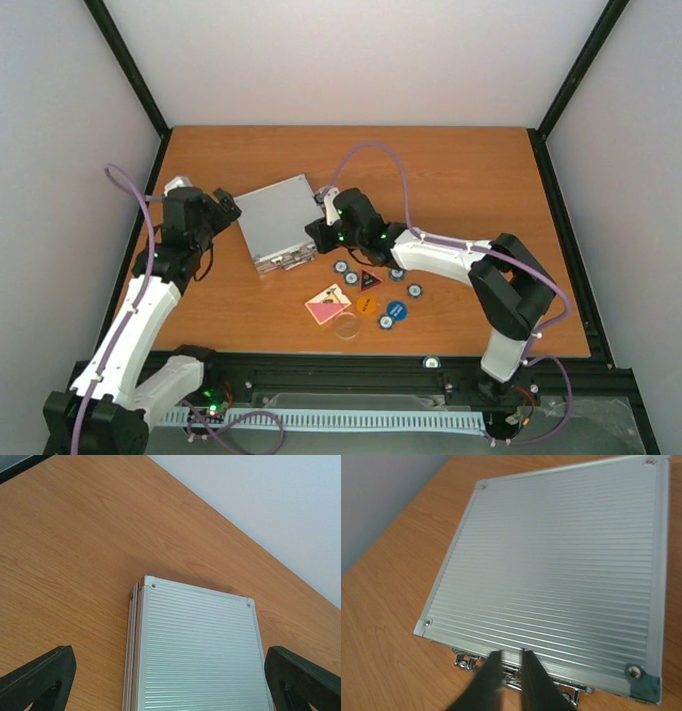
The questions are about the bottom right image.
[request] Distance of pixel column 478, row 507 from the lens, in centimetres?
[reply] That's 25.6 centimetres.
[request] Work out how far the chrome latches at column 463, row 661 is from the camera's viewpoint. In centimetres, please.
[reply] The depth is 20.3 centimetres.
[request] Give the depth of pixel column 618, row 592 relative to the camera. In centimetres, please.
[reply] Looks like 15.3 centimetres.
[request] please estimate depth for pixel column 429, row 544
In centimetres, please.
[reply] I'd estimate 37.6 centimetres.
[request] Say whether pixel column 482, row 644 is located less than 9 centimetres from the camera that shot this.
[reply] nope
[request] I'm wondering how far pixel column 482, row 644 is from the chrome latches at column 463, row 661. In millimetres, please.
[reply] About 39 millimetres, straight-line.
